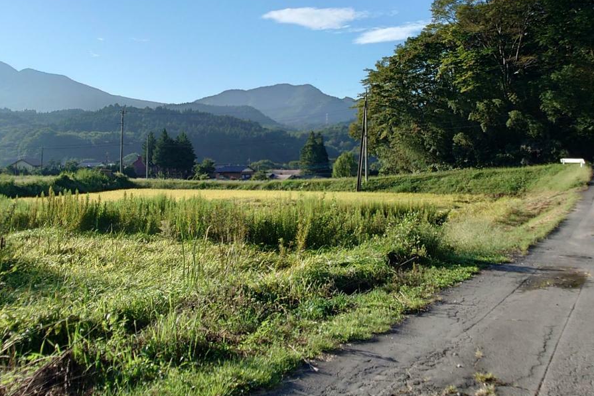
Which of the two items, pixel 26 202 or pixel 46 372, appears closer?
pixel 46 372

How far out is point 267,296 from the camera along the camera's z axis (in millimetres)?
7477

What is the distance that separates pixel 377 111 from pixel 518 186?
15.1 meters

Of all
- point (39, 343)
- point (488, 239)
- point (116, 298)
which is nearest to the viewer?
point (39, 343)

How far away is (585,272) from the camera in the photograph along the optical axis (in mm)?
10466

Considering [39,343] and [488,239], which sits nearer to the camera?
[39,343]

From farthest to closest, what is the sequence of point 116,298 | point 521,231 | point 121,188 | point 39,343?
point 121,188, point 521,231, point 116,298, point 39,343

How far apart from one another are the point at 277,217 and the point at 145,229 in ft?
12.9

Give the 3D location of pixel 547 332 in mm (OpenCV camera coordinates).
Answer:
(2925, 1486, 6495)

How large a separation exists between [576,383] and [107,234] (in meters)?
11.8

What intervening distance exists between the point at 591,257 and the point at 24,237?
43.5ft

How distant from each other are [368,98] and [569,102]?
51.4ft

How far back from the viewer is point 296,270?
28.4ft

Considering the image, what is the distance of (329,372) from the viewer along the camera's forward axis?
5.20m

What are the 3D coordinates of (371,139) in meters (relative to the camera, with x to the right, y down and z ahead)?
(6.84, -5.57, 47.57)

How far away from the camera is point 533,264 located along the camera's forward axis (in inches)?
450

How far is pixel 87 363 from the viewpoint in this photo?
508 centimetres

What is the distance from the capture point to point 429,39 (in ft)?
146

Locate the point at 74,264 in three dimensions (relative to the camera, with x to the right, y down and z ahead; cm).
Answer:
(-391, 107, 993)

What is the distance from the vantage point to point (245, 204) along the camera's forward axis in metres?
15.4

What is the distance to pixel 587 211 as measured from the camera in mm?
21321

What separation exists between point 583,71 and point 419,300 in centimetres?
3734

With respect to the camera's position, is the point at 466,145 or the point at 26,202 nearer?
the point at 26,202
